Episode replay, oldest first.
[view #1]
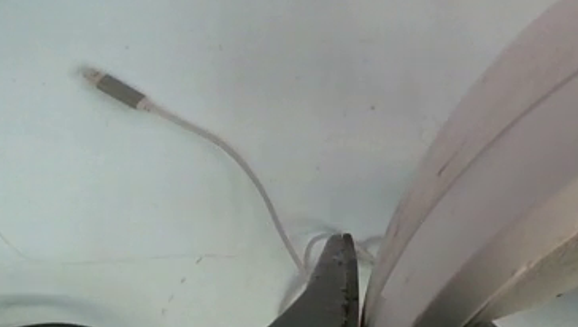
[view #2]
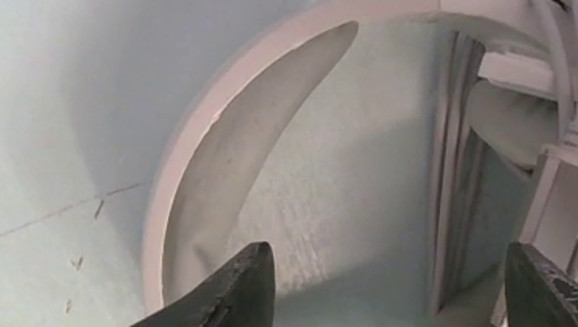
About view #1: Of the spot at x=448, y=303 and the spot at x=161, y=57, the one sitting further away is the spot at x=161, y=57.
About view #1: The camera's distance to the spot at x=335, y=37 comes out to 65 centimetres.
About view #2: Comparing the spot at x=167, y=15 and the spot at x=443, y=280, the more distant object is the spot at x=443, y=280.
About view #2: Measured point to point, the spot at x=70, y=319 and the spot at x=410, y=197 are 13 centimetres apart.
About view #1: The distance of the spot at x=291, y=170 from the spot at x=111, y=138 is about 14 centimetres.
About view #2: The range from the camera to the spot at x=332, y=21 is 18 centimetres.
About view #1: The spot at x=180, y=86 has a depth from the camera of 58 centimetres.
